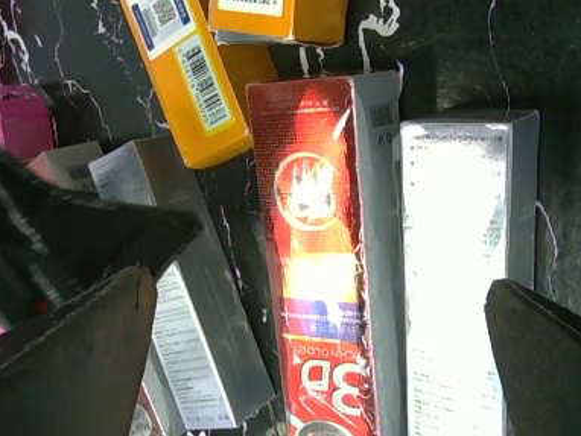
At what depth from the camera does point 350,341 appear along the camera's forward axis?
26.9 centimetres

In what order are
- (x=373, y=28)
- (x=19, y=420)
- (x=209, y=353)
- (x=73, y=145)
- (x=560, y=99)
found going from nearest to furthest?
1. (x=19, y=420)
2. (x=560, y=99)
3. (x=373, y=28)
4. (x=209, y=353)
5. (x=73, y=145)

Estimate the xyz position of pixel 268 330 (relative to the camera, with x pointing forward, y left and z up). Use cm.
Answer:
(35.3, 1.3, -6.6)

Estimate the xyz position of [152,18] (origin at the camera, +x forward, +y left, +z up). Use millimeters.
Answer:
(290, 66, 97)

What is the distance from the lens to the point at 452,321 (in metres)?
0.24

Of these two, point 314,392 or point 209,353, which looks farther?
point 209,353

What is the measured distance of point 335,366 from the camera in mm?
278

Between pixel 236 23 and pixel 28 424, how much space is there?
0.680 ft

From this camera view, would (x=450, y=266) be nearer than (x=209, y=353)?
Yes

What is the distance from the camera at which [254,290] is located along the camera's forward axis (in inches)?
13.86

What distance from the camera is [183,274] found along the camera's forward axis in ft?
1.08

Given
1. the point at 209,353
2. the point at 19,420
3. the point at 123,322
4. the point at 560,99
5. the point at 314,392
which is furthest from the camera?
the point at 209,353

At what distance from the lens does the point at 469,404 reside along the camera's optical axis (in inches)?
9.54

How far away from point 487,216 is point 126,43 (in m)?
0.25

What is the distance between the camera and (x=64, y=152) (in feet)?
1.23

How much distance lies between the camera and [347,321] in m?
0.27

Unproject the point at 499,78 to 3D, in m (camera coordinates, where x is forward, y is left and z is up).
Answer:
(0.242, -0.087, 0.058)

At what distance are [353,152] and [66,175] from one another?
8.17 inches

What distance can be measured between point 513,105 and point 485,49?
26 millimetres

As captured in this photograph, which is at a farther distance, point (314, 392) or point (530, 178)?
point (314, 392)

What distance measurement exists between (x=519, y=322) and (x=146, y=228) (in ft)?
0.66

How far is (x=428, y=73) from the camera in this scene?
0.26 metres

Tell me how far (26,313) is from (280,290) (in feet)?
0.36
